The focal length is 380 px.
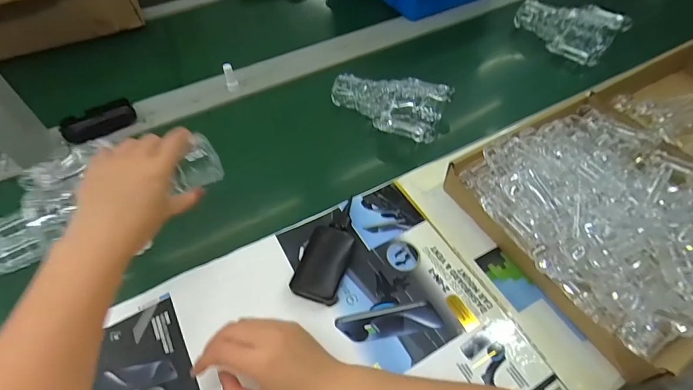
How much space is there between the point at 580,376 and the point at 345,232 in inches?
11.48

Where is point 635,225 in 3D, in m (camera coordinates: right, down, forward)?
(0.317, 0.033, 0.419)

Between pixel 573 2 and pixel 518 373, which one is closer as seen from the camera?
pixel 518 373

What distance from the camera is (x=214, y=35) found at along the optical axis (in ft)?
3.28

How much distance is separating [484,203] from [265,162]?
0.40 metres

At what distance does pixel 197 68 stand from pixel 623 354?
3.444ft

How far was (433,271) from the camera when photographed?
0.47 meters

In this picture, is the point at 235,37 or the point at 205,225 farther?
the point at 235,37

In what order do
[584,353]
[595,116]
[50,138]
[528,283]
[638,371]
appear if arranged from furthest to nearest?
[50,138], [595,116], [528,283], [584,353], [638,371]

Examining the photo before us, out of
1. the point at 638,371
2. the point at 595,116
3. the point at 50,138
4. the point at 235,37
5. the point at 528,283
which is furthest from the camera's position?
the point at 235,37

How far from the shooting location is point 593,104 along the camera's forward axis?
1.887ft

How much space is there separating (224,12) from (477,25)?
627 millimetres

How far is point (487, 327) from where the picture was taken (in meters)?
0.42

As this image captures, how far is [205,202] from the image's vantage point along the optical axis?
2.261ft

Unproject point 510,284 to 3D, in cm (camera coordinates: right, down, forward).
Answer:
(19.4, 10.6, 45.2)

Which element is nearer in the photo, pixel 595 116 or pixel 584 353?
pixel 584 353

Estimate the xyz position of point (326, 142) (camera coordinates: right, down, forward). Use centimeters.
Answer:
(-3.5, -9.4, 68.1)

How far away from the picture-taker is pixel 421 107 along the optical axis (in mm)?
581

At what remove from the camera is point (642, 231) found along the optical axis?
41.4 cm

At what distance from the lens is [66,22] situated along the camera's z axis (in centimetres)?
74.4

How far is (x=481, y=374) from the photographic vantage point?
1.290 feet

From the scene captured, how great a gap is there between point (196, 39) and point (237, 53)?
0.366ft

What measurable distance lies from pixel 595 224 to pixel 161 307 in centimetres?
49.5
